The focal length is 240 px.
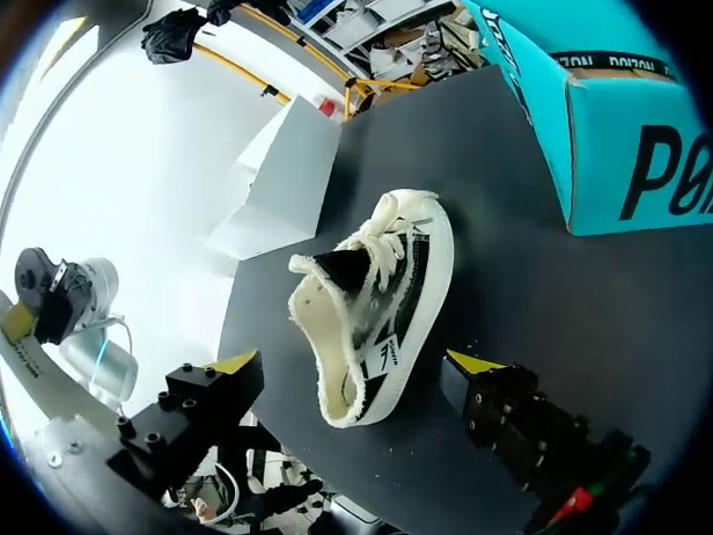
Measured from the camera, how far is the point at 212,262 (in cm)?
137.9

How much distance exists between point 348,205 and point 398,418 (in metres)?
0.317

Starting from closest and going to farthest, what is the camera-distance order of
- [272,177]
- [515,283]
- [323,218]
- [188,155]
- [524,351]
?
[524,351], [515,283], [272,177], [323,218], [188,155]

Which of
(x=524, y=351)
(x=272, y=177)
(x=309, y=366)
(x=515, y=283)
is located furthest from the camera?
(x=272, y=177)

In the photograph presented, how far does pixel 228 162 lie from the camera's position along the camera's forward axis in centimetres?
138.2

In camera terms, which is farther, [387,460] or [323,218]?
[323,218]

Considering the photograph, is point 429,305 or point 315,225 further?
point 315,225

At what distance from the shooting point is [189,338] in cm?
125.8

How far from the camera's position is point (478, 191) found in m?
0.235

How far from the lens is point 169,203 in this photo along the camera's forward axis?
1.140 metres

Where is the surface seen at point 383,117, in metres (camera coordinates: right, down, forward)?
(0.054, -0.295, 0.414)

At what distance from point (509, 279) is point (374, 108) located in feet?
1.508

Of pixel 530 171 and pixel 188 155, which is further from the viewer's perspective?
pixel 188 155

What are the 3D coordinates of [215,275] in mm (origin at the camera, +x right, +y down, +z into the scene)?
(-913, 47, 1399)

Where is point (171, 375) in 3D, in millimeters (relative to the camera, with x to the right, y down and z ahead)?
(-68, 40, 64)

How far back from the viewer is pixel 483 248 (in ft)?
0.705

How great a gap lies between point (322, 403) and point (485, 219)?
10.01 inches

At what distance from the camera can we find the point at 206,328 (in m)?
1.341

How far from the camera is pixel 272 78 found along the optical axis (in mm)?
1553

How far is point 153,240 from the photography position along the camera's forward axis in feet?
3.576

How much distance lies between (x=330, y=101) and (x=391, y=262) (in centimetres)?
223.2

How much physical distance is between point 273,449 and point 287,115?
67.86 inches

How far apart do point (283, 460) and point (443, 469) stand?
1.773 metres
